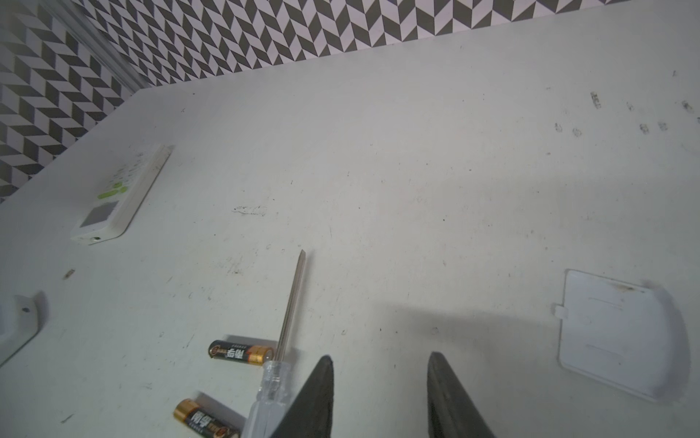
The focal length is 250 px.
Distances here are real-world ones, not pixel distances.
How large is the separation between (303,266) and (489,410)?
0.452ft

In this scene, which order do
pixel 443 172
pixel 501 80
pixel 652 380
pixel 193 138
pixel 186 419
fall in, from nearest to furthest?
pixel 652 380, pixel 186 419, pixel 443 172, pixel 501 80, pixel 193 138

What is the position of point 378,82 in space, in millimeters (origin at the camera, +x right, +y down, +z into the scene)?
(7, -176, 308)

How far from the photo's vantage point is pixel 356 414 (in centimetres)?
12.4

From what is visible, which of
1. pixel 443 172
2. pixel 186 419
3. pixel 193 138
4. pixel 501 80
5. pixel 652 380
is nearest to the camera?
pixel 652 380

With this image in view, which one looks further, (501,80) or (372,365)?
(501,80)

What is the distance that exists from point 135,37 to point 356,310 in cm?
68.0

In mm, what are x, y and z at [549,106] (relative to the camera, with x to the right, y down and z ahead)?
(148, -98, 205)

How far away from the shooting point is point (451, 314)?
13.7 cm

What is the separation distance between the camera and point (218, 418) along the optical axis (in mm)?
140

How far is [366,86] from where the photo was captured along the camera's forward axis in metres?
0.310

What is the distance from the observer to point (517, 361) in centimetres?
11.8

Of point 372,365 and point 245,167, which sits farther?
point 245,167

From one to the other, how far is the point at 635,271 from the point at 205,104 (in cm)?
59.8

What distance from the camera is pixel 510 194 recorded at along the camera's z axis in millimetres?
168

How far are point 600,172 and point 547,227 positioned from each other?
5.6 centimetres

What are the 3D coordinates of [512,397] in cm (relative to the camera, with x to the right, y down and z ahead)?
(6.3, 7.1, 11.1)

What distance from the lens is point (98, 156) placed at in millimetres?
446

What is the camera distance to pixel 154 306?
0.204 m

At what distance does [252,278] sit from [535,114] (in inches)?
10.39

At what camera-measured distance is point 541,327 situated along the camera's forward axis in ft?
0.401

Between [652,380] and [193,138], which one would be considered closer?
[652,380]

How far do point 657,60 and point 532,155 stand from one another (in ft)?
0.471
